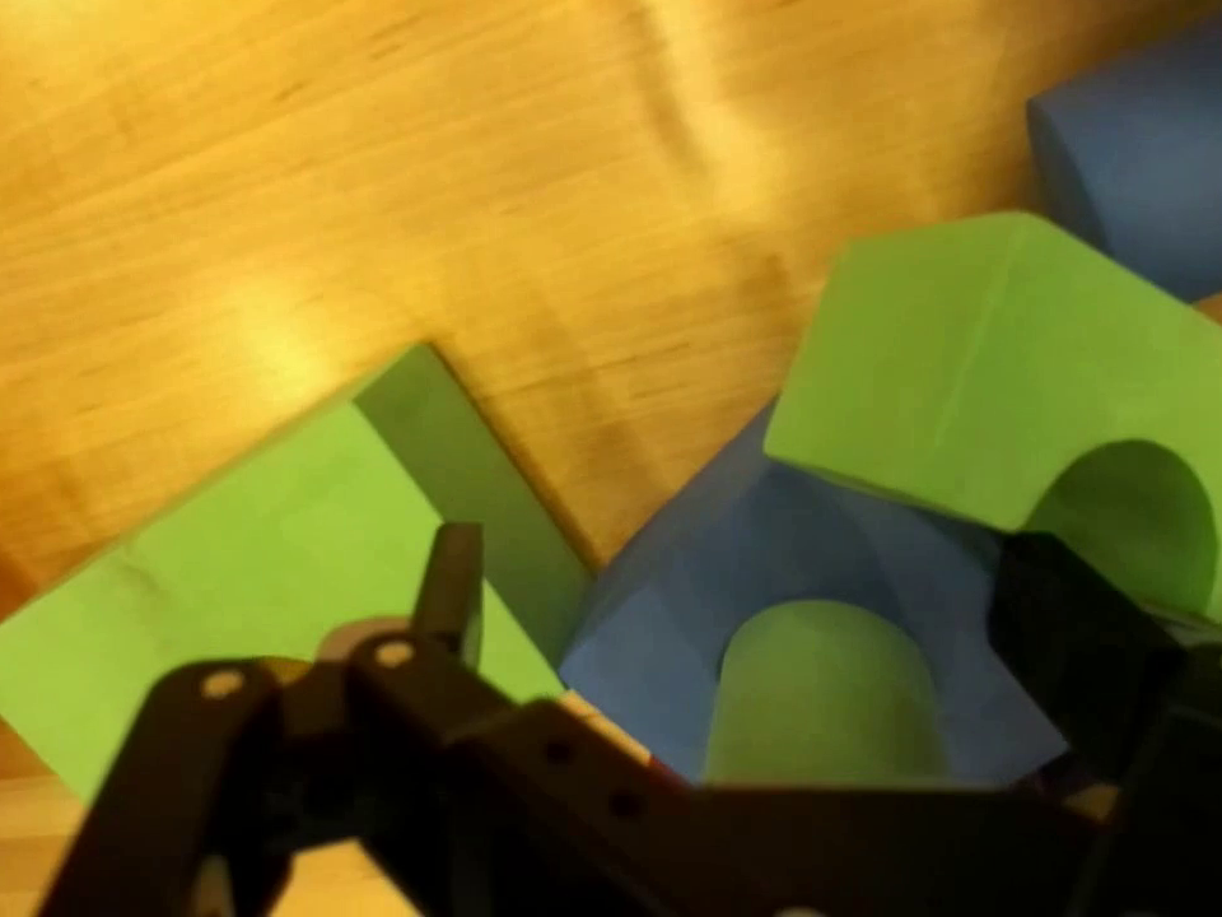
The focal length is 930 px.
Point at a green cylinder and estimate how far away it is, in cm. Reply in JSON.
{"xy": [829, 701], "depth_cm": 14.0}
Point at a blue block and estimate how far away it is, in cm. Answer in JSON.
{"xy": [665, 592], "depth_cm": 17.5}
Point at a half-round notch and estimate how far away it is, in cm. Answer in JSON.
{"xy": [1142, 518], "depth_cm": 14.0}
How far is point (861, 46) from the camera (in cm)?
16.2
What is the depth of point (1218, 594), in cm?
13.2
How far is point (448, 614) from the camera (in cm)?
12.5
